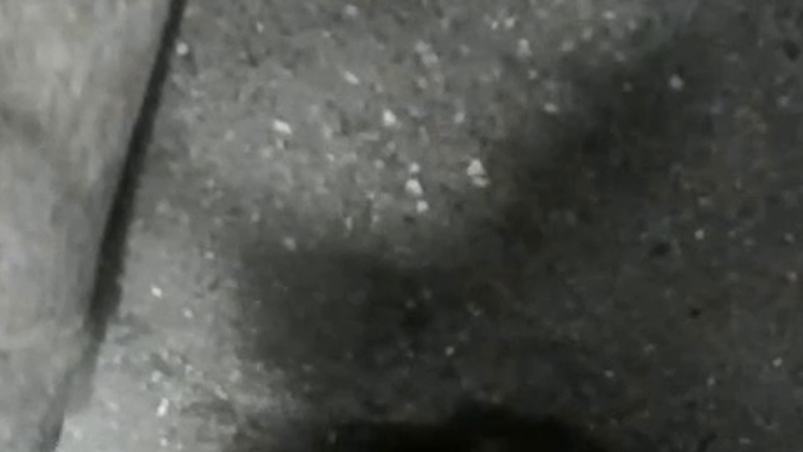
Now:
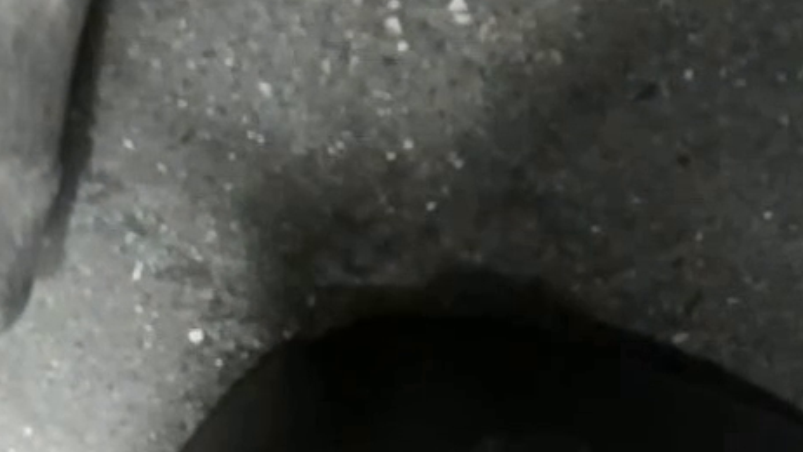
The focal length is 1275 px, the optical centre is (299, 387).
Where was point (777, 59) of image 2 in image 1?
[784, 222]
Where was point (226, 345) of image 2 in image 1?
out of view
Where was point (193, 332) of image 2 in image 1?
out of view
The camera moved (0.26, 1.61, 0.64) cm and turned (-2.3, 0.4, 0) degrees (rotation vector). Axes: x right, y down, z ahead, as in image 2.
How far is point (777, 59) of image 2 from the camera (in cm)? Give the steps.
In image 1: (784, 222)
Lens distortion: small
Without the rotation = (784, 222) rotated by (2.3, -0.4, 0) degrees = (777, 170)
Parallax in y = 170 - 59 = 111 px
Pixels from centre = 170 - 387 = -217 px
Depth = (focal length * move down - pixels from centre * move ahead) / parallax = (1275 * 1.61 - (-217) * 0.64) / 111 = (2052.75 - (-138.88)) / 111 = 2191.63 / 111 = 19.7 cm
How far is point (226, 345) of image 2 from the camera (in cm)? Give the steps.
In image 1: out of view, so can't triangulate
Depth: about 25.8 cm
